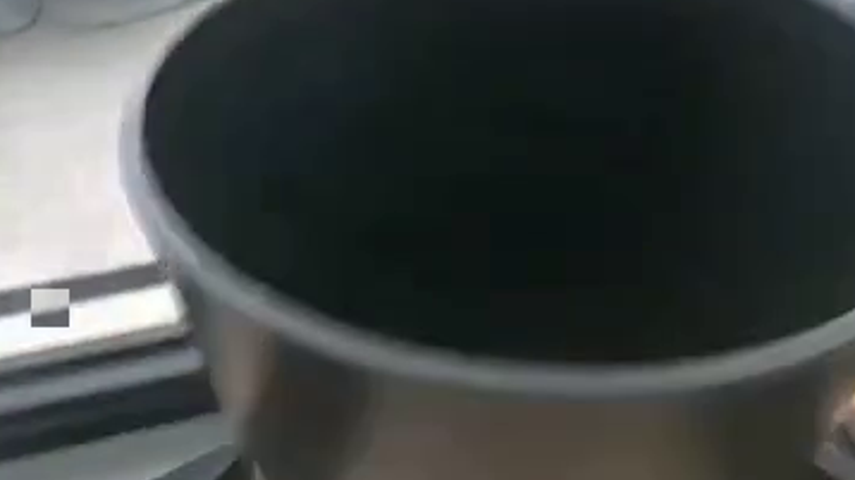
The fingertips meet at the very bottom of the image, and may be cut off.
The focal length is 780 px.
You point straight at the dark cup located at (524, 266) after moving 3 mm right and 21 mm up.
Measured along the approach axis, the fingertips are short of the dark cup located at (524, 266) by 34 mm.
